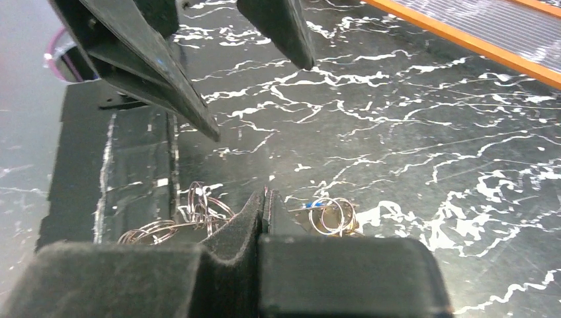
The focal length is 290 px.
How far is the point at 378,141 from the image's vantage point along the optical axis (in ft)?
1.088

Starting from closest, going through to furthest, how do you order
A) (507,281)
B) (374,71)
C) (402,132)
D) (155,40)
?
1. (155,40)
2. (507,281)
3. (402,132)
4. (374,71)

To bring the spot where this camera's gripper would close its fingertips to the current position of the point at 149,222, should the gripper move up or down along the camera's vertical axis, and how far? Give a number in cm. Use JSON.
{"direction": "down", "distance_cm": 4.1}

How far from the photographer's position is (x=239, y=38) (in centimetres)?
43.0

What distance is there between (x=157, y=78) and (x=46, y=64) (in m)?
0.368

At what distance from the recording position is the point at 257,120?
1.130ft

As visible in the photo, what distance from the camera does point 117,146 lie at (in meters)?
0.322

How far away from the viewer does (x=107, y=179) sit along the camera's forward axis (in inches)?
11.74

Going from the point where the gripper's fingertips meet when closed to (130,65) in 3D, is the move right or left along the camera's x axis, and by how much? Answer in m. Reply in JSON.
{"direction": "left", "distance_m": 0.070}

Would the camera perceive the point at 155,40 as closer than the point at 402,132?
Yes

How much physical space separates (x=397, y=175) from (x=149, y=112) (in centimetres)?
30.0

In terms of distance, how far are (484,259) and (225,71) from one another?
0.361 m

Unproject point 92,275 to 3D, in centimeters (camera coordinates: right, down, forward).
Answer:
(-2.1, 1.2, 3.1)

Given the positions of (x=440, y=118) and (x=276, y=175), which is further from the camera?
(x=440, y=118)

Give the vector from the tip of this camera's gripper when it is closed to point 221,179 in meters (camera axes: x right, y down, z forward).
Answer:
(-0.054, 0.000, 0.152)

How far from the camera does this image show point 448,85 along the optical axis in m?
0.385

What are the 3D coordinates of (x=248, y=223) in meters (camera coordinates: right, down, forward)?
(-0.011, 0.021, 0.096)

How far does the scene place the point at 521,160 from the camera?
321 mm

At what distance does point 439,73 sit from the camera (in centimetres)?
39.7

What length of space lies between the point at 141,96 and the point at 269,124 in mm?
189

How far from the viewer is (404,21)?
0.461 m

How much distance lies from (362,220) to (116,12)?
0.820ft

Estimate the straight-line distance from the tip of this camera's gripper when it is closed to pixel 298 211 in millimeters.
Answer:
140

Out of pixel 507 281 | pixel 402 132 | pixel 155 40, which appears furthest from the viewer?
pixel 402 132

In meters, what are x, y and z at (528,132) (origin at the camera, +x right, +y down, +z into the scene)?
(0.300, -0.035, 0.343)

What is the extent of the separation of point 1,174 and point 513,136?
1.886ft
